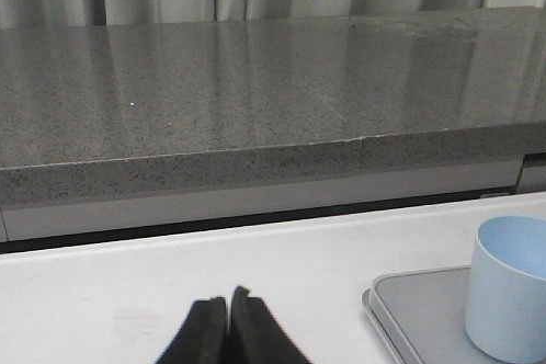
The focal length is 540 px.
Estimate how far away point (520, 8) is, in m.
1.184
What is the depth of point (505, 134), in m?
0.601
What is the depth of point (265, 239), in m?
0.573
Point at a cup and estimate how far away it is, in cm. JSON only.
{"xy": [522, 293], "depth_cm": 33.6}
